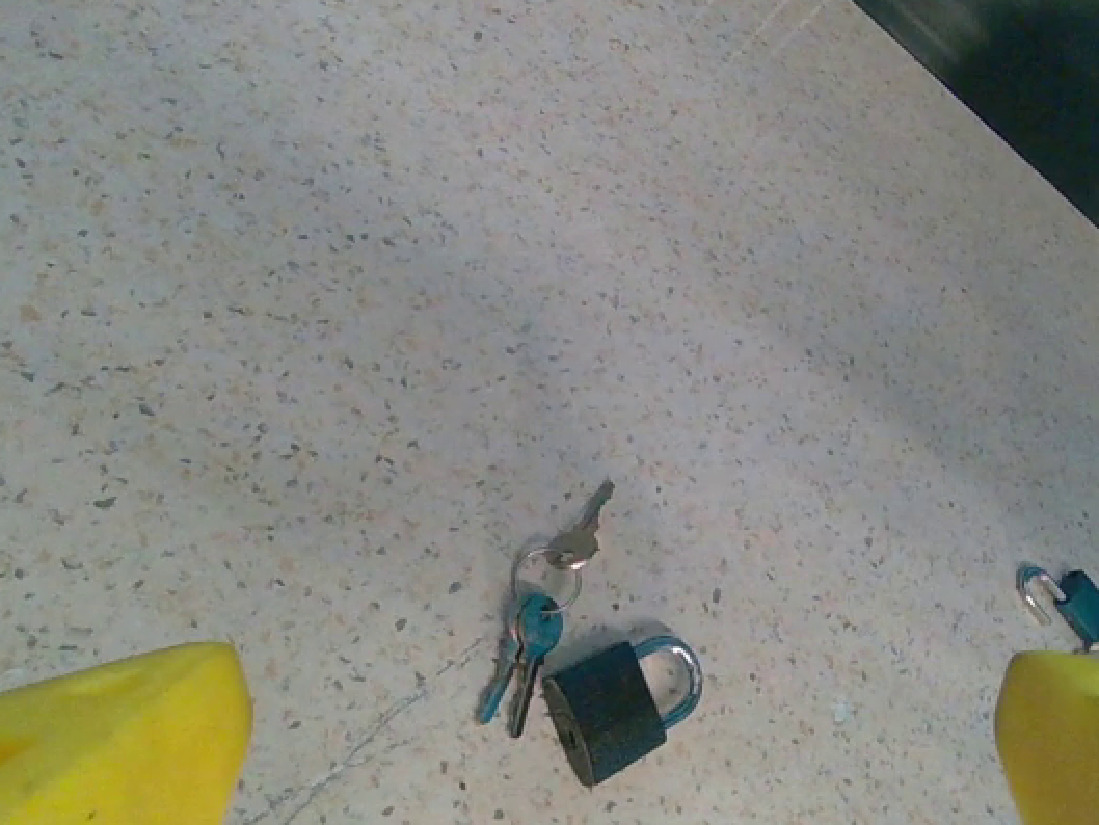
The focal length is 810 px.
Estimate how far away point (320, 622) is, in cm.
21.2
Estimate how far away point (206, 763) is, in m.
0.086
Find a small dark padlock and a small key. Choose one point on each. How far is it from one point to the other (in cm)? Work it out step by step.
Small dark padlock: at (611, 724), depth ≈ 23.0 cm
Small key: at (537, 624), depth ≈ 23.8 cm
Difference in the image plane ≈ 3.4 cm
Depth difference = 23.8 − 23.0 = 0.8 cm
Distance = √(difference in the image plane² + depth difference²) = √(3.4² + 0.8²) = 3.5 cm
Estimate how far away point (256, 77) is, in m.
0.263
